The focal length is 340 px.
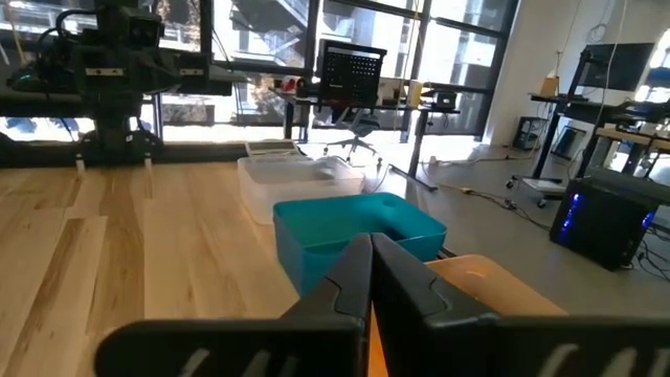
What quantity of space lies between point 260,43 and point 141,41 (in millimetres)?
3182

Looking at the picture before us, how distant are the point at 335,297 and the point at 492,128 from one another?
18.750 ft

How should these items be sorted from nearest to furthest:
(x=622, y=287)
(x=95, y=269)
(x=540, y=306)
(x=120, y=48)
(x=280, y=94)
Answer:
(x=540, y=306), (x=95, y=269), (x=120, y=48), (x=622, y=287), (x=280, y=94)

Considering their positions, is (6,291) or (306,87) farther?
(306,87)

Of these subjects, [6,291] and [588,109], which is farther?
[588,109]

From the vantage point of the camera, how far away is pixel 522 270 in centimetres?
212.0

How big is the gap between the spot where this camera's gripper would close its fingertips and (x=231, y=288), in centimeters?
29.6

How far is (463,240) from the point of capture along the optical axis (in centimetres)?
242.0

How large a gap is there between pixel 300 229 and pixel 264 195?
0.080 m

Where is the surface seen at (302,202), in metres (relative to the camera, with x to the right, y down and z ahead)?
(-0.050, 0.016, 0.432)

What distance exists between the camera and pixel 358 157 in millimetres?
3864

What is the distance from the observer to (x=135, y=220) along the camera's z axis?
0.464 m

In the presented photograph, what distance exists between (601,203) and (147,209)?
2.743m

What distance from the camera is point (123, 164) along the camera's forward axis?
64.5 cm

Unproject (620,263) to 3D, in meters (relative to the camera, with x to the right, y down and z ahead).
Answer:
(1.858, 0.489, 2.242)

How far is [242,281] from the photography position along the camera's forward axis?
0.376 m

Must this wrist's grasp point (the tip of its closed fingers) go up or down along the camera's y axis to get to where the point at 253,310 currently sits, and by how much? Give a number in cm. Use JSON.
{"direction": "down", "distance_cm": 10.1}

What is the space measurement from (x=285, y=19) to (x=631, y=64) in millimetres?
3102

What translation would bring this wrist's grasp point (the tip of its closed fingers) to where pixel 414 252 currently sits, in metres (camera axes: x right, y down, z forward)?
(0.071, 0.052, 0.270)

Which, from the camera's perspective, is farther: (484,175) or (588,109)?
(484,175)

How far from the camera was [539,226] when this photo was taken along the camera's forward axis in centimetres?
281.1

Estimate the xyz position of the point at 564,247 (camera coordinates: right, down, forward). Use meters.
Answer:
(1.656, 0.427, 2.499)

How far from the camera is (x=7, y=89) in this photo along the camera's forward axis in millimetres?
806

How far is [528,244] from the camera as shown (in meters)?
2.475

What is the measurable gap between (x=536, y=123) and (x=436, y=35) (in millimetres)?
2326

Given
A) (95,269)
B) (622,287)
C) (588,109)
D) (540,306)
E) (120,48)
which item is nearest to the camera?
(540,306)

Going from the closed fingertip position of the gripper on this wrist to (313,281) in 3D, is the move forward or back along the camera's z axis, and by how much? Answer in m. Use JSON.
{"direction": "forward", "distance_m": 0.227}
